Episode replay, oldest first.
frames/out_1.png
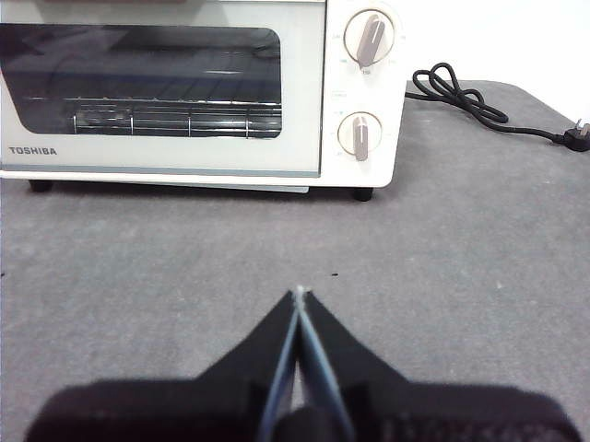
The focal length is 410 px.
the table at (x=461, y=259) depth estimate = 337 mm.
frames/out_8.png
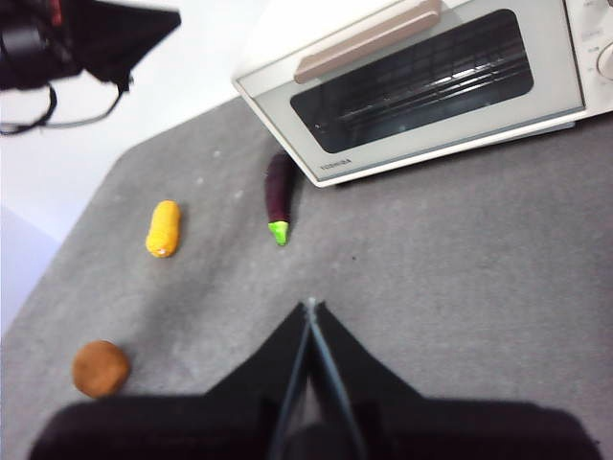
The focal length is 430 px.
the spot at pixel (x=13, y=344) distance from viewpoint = 790 mm.
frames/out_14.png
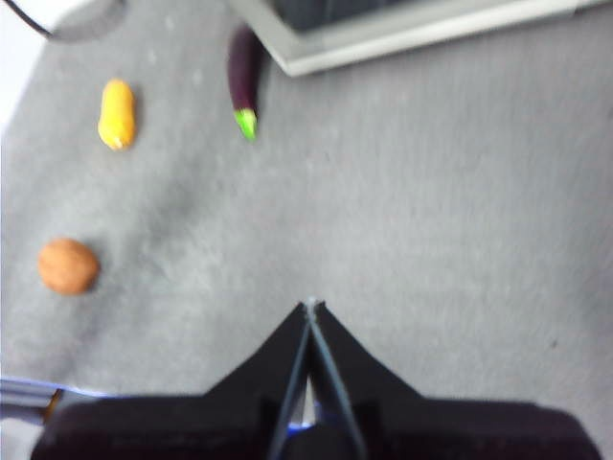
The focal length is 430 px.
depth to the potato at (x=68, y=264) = 515 mm.
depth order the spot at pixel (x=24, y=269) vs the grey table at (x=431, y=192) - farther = The spot at pixel (x=24, y=269).
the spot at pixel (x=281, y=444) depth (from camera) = 78 mm.
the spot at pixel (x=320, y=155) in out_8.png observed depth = 506 mm.
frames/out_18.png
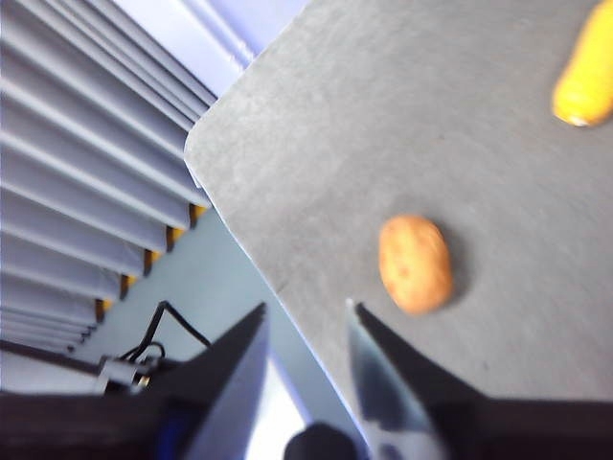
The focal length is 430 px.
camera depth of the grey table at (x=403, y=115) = 497 mm.
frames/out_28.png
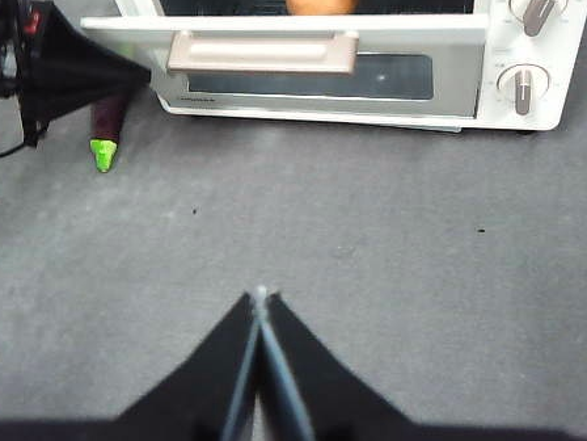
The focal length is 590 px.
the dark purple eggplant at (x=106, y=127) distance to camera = 585 mm.
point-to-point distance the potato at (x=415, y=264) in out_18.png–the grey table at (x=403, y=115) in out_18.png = 205 mm.
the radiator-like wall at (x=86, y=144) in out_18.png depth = 1305 mm.
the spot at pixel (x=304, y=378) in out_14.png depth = 106 mm.
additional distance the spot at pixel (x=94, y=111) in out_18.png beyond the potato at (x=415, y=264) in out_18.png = 889 mm.
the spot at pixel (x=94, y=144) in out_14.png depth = 685 mm.
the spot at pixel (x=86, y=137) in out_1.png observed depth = 356 mm.
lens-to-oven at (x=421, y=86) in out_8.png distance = 405 mm.
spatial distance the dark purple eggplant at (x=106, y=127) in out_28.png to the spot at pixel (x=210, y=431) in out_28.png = 558 mm.
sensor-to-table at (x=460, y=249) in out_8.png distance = 410 mm.
